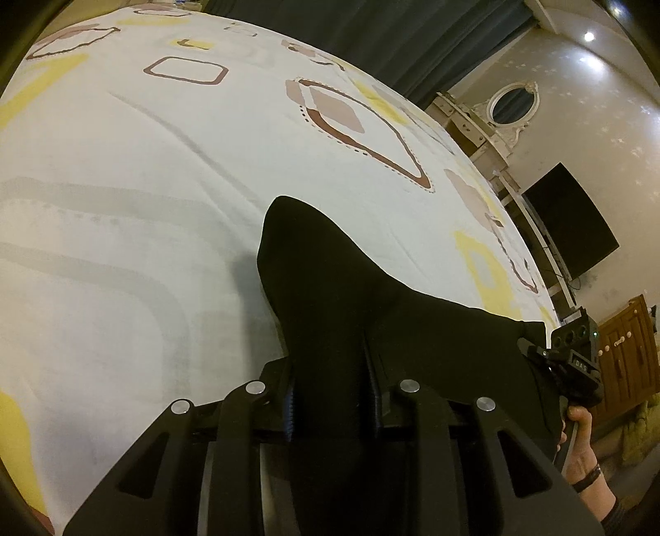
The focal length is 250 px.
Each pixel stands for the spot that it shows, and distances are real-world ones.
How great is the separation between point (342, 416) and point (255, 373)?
0.045 metres

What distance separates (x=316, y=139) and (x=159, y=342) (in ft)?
0.822

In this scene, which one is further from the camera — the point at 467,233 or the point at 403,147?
the point at 403,147

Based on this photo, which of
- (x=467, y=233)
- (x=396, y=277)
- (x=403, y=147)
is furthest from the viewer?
(x=403, y=147)

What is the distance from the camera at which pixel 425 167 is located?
0.438m

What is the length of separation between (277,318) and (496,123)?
3069 mm

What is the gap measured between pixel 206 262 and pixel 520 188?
94.48 inches

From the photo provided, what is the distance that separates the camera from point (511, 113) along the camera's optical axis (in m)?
2.090

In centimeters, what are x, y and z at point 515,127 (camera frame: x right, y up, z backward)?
(189.6, 153.1, -177.0)

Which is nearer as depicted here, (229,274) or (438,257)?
(229,274)

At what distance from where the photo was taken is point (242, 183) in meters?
0.160

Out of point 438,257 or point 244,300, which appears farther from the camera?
point 438,257

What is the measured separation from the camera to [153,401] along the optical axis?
0.243 feet

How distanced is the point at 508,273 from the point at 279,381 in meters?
0.509

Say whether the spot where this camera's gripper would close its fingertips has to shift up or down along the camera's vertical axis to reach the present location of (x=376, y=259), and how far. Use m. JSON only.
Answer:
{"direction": "up", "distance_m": 0.047}

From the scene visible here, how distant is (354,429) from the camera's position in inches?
3.39

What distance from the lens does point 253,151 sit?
18.4cm

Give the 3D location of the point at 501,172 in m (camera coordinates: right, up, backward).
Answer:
(1.553, 0.943, -1.796)

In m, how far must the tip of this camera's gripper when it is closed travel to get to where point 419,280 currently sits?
0.119

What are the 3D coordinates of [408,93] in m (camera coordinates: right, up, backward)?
(0.891, 2.136, -2.320)

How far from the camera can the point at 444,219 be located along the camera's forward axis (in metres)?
0.340

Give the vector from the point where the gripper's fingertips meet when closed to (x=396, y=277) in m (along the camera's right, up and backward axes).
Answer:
(0.052, 0.033, -0.068)

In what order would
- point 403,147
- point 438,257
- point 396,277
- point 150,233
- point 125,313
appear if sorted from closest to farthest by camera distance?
point 125,313 < point 150,233 < point 396,277 < point 438,257 < point 403,147

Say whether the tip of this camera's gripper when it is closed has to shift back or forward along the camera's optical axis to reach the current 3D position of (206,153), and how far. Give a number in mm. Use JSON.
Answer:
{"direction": "forward", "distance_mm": 25}

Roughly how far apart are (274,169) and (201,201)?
73mm

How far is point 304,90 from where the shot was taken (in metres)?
0.334

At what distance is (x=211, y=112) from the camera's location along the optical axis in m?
0.184
